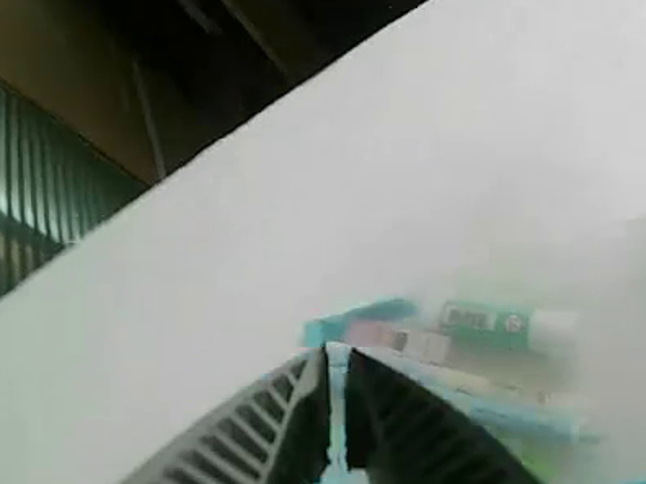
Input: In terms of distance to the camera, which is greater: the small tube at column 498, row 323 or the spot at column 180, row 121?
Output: the spot at column 180, row 121
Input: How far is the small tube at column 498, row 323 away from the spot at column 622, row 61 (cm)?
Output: 17 centimetres
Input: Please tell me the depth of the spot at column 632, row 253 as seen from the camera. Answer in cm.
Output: 35 centimetres
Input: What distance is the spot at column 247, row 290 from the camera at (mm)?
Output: 486 millimetres
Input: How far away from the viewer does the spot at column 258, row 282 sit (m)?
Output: 0.48 metres
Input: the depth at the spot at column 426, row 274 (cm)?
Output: 41 centimetres
